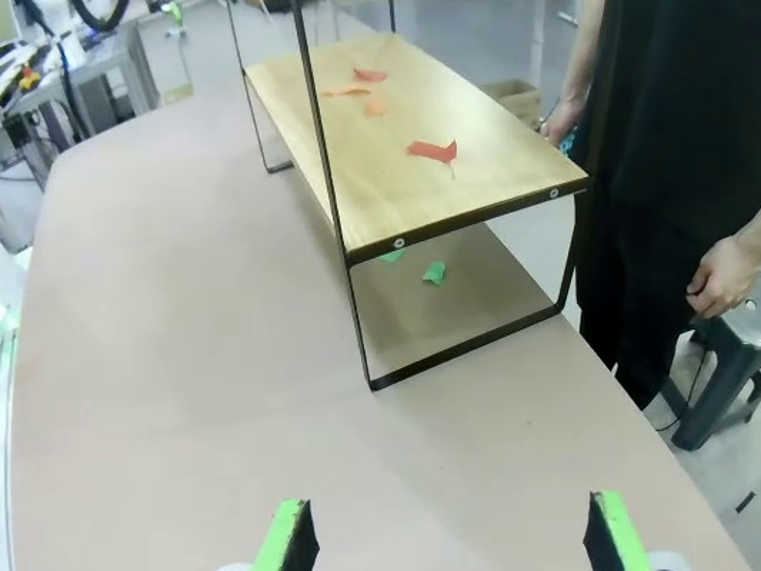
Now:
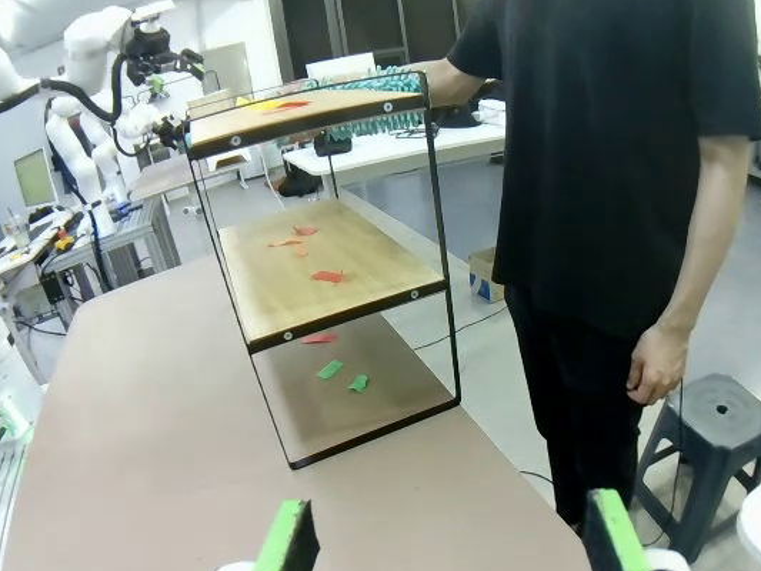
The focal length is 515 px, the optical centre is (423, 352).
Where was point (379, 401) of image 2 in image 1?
[465, 302]
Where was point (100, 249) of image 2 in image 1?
[70, 82]
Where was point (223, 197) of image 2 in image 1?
[199, 16]
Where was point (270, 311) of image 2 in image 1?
[366, 203]
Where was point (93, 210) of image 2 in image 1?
[62, 42]
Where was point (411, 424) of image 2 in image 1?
[510, 335]
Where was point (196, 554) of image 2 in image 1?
[267, 512]
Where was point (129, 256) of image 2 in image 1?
[100, 86]
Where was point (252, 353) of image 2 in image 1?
[349, 266]
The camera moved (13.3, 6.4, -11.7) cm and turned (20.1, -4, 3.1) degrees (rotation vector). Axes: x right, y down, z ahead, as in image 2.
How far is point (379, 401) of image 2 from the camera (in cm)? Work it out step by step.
In image 1: (465, 302)
Lens distortion: small
With the camera's turn undone = (465, 302) rotated by (-20.1, 4, -3.1) degrees = (506, 483)
Disparity in x = 506 - 379 = 127 px
Pixels from centre = 506 - 423 = 83 px
Depth = (focal length × move right - pixels from centre × move ahead) / disparity = (515 × 13.3 - 83 × (-11.7)) / 127 = (6849.5 - (-971.1)) / 127 = 7820.6 / 127 = 61.6 cm
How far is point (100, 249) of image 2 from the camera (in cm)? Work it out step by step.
In image 1: (70, 82)
Lens distortion: too large to triangulate
Depth by eye ≈ 195.6 cm
